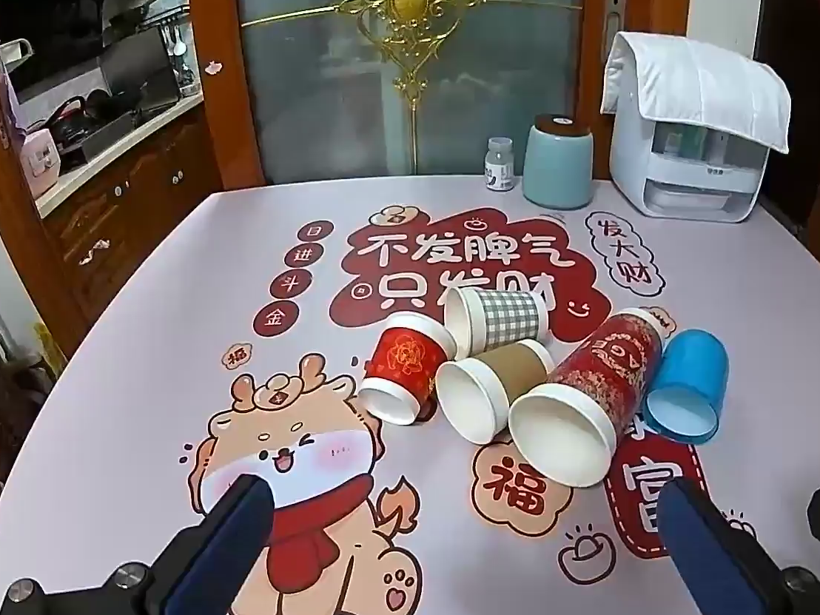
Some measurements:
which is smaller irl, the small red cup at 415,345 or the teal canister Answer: The small red cup.
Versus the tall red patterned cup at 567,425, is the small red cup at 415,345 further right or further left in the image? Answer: Left.
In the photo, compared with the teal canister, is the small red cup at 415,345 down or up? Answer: Down.
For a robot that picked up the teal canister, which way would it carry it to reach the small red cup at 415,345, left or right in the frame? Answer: Left.
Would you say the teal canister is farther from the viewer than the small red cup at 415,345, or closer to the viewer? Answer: Farther.
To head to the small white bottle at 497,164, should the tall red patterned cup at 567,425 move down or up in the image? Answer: Up.
